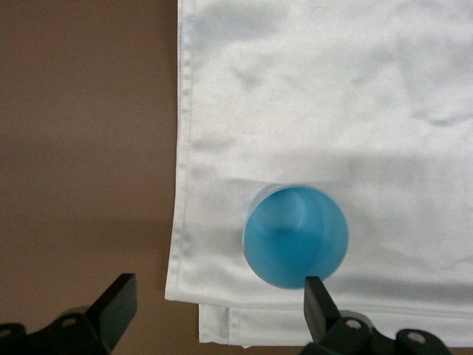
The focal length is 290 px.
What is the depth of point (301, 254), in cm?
25.1
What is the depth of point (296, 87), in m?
0.271
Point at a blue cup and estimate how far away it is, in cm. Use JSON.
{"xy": [296, 235], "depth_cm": 27.9}
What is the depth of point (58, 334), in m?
0.098
